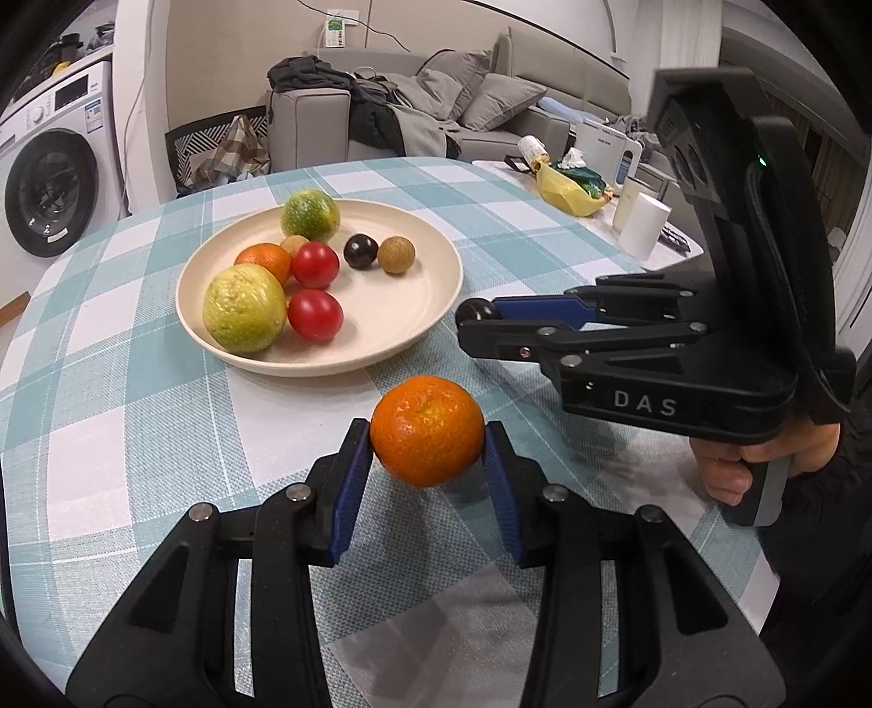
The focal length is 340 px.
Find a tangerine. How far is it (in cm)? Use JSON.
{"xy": [427, 431], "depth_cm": 10.7}
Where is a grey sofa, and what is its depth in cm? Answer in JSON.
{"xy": [310, 129], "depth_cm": 92.4}
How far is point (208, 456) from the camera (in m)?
0.141
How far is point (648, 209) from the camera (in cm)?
53.5
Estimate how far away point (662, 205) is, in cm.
54.4
